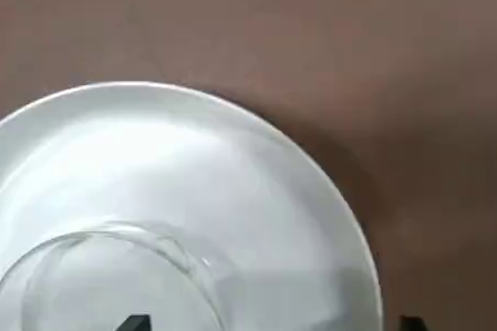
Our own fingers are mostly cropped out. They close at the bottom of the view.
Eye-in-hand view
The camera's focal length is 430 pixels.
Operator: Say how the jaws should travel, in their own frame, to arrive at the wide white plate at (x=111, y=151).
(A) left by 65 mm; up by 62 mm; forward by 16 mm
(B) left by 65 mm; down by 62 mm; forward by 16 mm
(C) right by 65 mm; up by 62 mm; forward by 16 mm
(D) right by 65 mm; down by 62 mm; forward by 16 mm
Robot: (A) left by 65 mm; up by 62 mm; forward by 16 mm
